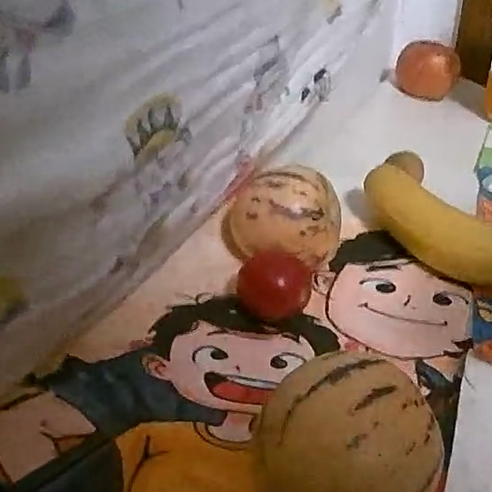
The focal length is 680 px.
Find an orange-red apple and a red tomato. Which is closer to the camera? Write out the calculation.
Orange-red apple: pixel (426, 67), depth ≈ 62.5 cm
Red tomato: pixel (275, 286), depth ≈ 27.2 cm
Compare the depths: 27.2 < 62.5
Closer: red tomato
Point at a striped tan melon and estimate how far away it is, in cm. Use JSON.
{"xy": [350, 444], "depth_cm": 16.3}
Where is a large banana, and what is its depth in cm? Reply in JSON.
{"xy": [457, 229], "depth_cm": 32.8}
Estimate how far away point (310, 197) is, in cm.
29.9
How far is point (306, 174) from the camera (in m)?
0.31
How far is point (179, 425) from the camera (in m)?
0.22
